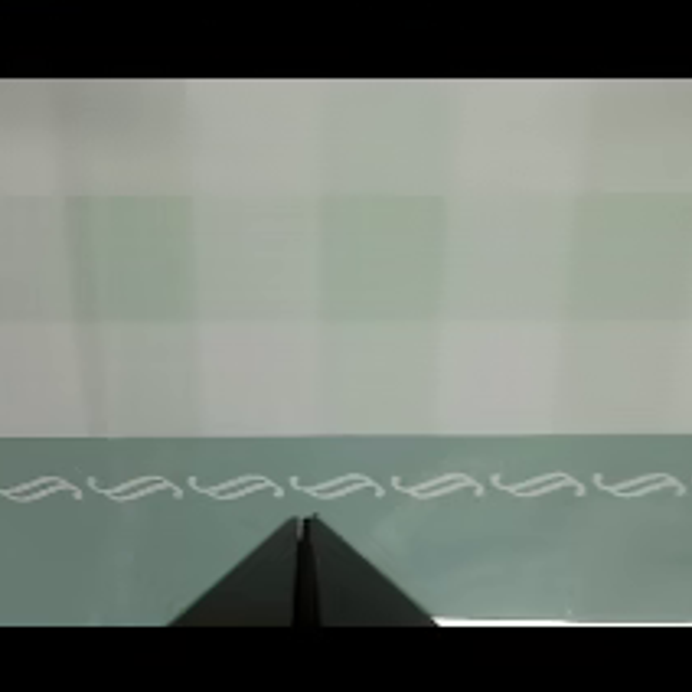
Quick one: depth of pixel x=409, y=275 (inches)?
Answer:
It's about 10.2 inches away.
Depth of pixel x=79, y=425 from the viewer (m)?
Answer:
I'd estimate 0.265 meters.
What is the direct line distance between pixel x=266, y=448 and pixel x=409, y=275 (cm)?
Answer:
Roughly 8.2 centimeters in a straight line.
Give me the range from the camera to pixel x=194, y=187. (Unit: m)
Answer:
The camera is 0.243 meters from pixel x=194, y=187.
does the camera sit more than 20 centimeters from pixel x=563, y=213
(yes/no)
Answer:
yes
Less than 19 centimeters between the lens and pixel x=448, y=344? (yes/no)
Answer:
no
